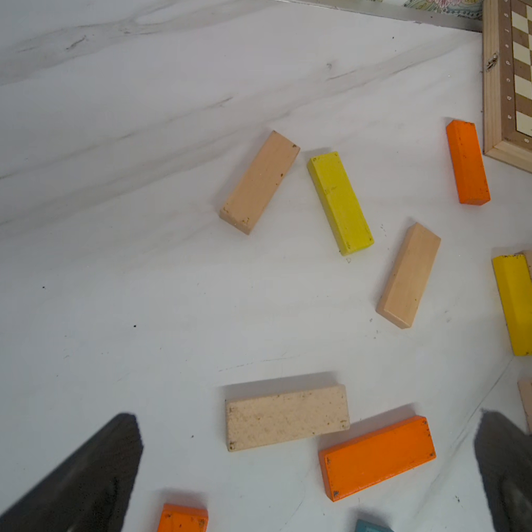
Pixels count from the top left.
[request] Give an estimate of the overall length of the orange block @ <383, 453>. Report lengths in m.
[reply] It measures roughly 0.089 meters.
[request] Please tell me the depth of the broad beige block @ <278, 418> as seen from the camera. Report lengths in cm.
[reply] I'd estimate 24.9 centimeters.
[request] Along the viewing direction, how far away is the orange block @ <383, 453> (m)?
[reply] Somewhere near 0.262 meters.
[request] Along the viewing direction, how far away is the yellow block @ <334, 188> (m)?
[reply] 0.318 meters or so.
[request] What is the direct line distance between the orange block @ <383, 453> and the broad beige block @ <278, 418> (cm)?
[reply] Around 8.4 centimeters.
